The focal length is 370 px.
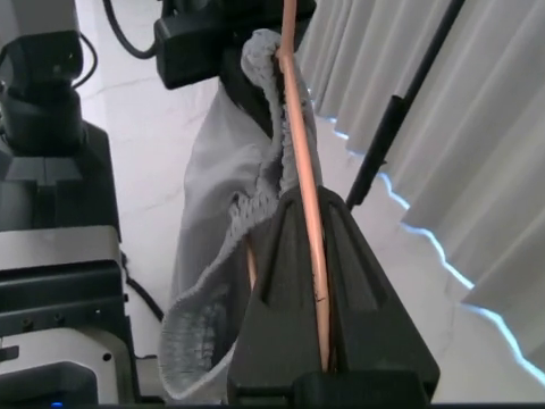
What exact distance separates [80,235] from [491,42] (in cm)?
138.4

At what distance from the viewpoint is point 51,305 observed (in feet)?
1.196

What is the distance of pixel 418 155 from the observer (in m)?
1.573

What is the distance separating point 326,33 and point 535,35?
46.47 inches

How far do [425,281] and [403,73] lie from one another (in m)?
0.892

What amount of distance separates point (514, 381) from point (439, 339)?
26.5cm

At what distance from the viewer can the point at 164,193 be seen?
1457mm

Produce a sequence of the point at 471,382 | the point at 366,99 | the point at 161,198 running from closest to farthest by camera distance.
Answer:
the point at 471,382 < the point at 161,198 < the point at 366,99

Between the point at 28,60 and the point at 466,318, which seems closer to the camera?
the point at 28,60

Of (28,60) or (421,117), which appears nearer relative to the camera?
(28,60)

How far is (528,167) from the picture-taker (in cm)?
115.6

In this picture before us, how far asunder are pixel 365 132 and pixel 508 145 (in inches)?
29.24

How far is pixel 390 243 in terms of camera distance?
4.980 ft

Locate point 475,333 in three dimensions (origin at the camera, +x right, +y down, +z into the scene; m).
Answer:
(0.722, 0.459, 1.284)

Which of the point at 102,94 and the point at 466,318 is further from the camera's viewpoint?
the point at 102,94

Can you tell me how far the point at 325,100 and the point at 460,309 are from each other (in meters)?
1.340

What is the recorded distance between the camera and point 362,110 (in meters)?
1.828

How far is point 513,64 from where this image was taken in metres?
1.147

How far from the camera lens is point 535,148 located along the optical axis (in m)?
1.133

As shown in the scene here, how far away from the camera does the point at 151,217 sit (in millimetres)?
1357

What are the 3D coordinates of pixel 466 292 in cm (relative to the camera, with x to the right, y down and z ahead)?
(75.3, 34.2, 140.6)

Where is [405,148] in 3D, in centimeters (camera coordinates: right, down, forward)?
(60.8, -25.8, 166.2)

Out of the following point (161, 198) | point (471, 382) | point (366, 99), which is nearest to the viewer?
point (471, 382)
